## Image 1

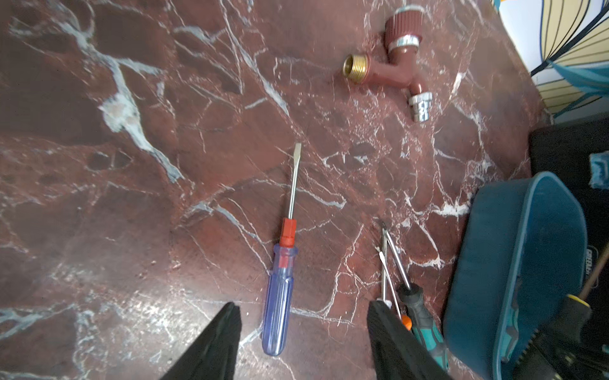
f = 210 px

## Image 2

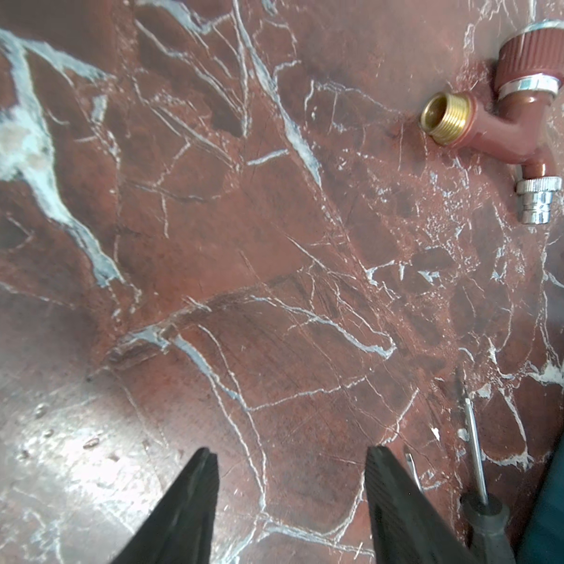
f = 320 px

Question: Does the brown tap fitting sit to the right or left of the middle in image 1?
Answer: Right

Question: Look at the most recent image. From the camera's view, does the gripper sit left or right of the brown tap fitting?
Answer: Left

